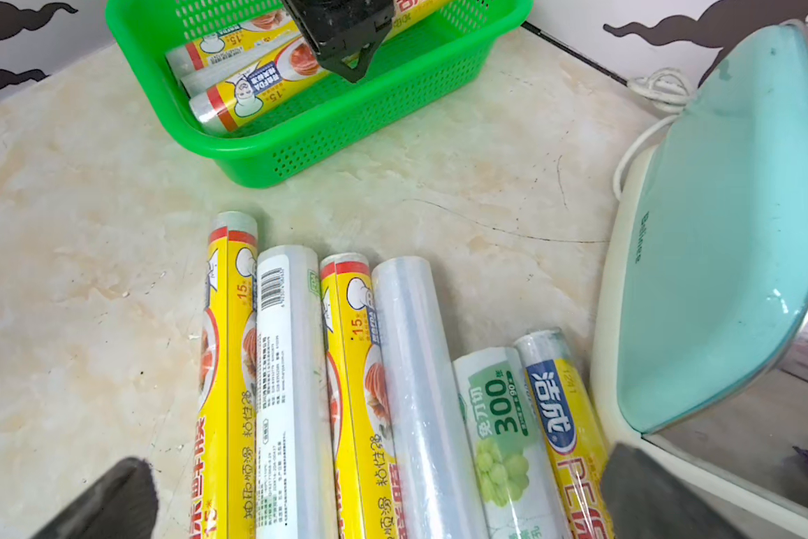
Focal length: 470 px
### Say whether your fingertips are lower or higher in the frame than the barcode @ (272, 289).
Lower.

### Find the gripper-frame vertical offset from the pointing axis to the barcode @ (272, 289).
Down: 11.3 cm.

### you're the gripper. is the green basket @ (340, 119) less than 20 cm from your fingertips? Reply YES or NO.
NO.

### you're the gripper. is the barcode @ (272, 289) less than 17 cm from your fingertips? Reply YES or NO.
NO.

